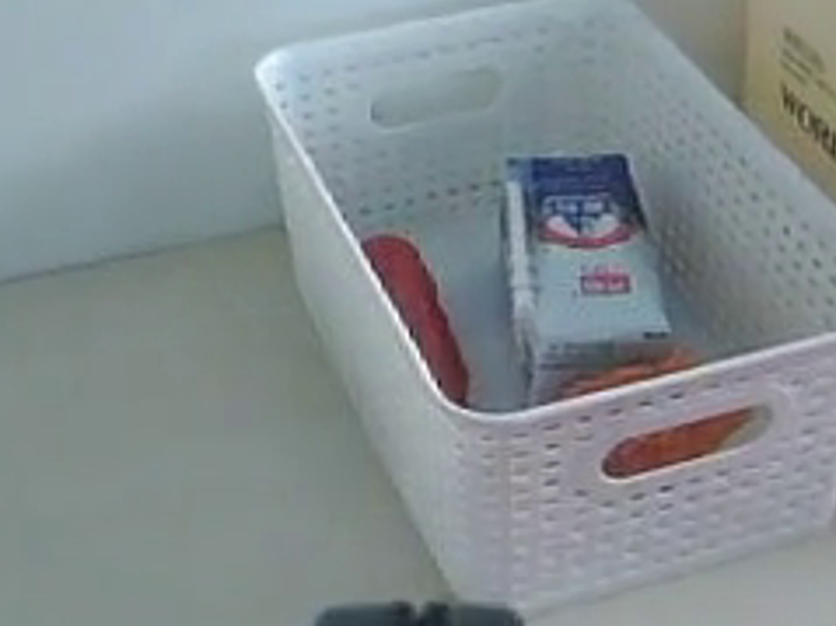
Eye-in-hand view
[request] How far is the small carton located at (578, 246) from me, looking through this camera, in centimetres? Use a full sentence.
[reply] The small carton located at (578, 246) lies at roughly 57.8 cm from the camera.
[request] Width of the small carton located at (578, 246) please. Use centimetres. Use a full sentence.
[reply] To fit around the small carton located at (578, 246), the fingers should spread 5.0 cm.
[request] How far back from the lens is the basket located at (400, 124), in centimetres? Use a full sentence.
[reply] The depth of the basket located at (400, 124) is 64.0 cm.
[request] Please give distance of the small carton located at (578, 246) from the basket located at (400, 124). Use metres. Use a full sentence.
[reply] The segment joining the small carton located at (578, 246) and the basket located at (400, 124) has a length of 0.099 m.
